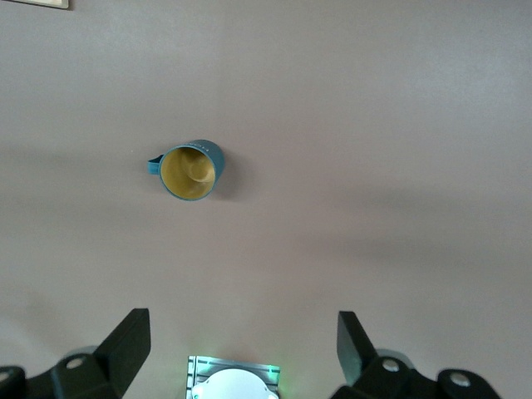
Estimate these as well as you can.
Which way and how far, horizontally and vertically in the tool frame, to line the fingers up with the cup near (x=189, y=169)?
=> 122 mm left, 67 mm up.
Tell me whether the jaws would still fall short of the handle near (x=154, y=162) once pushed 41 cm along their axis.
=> No.
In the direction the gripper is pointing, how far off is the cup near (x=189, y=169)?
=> 403 mm.
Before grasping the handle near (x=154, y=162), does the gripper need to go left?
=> Yes.
